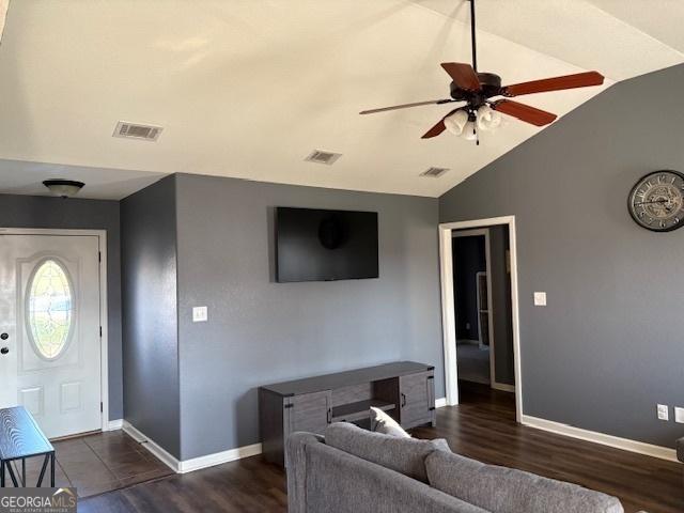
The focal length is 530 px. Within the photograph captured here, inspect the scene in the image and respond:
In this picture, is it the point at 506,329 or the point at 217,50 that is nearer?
the point at 217,50

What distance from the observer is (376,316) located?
5.51 meters

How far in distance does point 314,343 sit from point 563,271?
2.42m

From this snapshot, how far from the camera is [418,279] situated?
589 cm

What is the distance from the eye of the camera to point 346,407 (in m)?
4.88

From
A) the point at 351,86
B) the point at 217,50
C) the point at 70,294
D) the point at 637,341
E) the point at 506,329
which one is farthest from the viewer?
the point at 506,329

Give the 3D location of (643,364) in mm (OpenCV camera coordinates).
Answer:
(2486, 893, 4324)

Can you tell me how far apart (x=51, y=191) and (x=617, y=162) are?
4793mm

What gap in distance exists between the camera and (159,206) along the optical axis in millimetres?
4566

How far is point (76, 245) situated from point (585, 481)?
4999mm

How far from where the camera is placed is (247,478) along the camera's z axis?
4027mm

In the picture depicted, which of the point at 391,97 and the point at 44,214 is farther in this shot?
the point at 44,214

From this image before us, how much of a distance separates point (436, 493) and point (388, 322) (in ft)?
12.0

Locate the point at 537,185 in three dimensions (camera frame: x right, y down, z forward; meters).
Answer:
(1.88, -0.69, 5.07)

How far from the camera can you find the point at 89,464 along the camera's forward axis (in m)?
4.40

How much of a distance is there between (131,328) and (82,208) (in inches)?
52.0

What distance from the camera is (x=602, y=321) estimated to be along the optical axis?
181 inches

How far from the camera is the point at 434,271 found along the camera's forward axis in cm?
605

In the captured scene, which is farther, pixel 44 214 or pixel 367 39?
pixel 44 214

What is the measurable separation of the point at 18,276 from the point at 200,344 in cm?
209

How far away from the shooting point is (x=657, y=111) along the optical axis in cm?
422

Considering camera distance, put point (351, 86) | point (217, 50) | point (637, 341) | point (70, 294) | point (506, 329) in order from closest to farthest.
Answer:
1. point (217, 50)
2. point (351, 86)
3. point (637, 341)
4. point (70, 294)
5. point (506, 329)

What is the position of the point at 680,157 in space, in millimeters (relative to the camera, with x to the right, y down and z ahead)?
(2639, -771, 4098)
